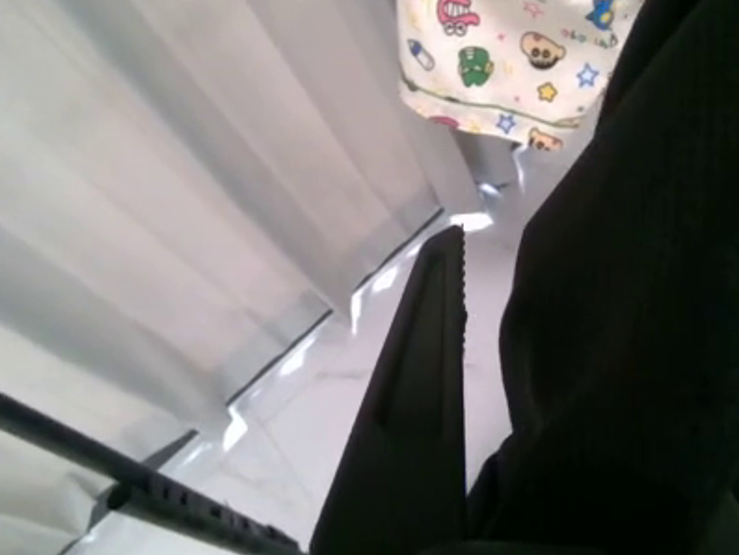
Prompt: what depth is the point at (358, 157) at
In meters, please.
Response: 1.400 m

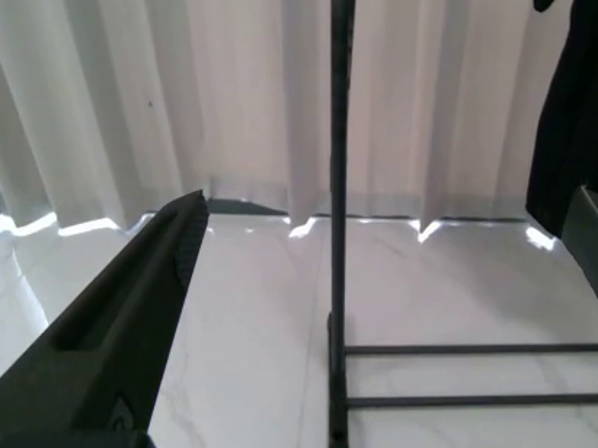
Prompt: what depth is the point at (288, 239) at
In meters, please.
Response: 1.533 m

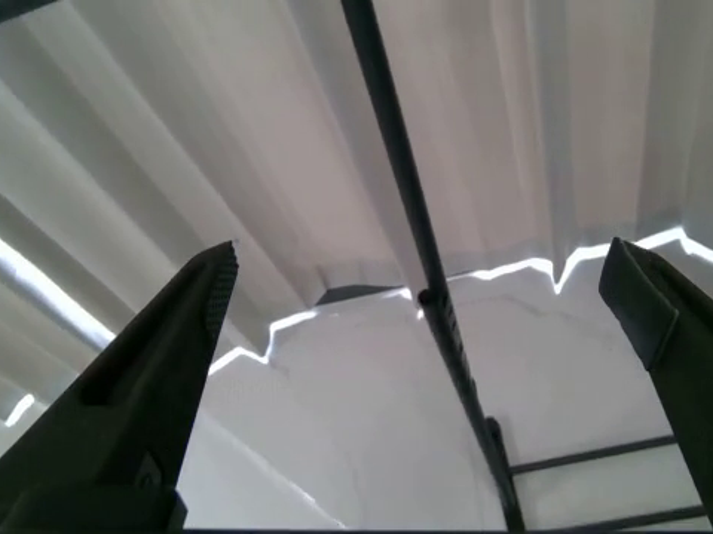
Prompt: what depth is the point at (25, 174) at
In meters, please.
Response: 1.114 m

